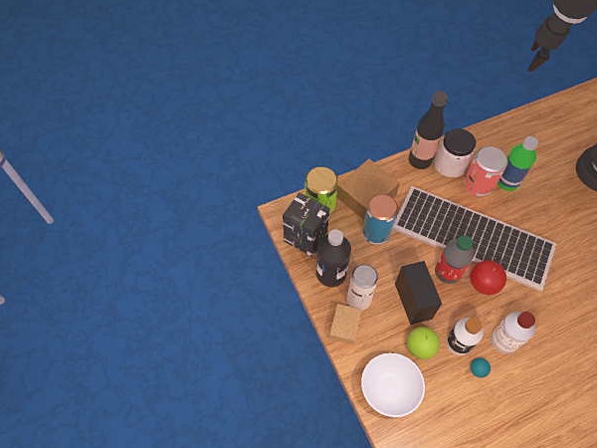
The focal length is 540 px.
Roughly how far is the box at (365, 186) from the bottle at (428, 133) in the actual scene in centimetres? 19 cm
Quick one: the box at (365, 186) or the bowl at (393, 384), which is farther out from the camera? the box
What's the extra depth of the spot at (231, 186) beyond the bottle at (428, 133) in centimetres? 115 cm
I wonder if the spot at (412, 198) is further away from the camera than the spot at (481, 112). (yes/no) no
